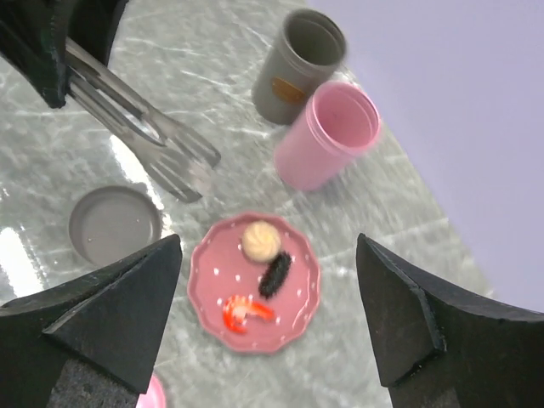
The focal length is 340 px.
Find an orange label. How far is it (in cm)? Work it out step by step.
Pixel: (291, 90)
Edges: (272, 83), (302, 101)
Size in the image = sqrt((302 - 272)^2 + (101 - 83)^2) = 35 px
True size: about 5.4 cm
Depth = focal length * true size / size in the image = 340 * 5.4 / 35 = 52.5 cm
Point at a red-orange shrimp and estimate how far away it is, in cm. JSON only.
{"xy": [242, 310], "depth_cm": 45.7}
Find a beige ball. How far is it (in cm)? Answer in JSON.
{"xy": [261, 242], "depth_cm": 47.3}
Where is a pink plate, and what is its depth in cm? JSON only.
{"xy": [297, 317], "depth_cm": 48.7}
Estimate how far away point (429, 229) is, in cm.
64.4
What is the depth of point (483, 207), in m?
0.609
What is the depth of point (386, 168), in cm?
65.3
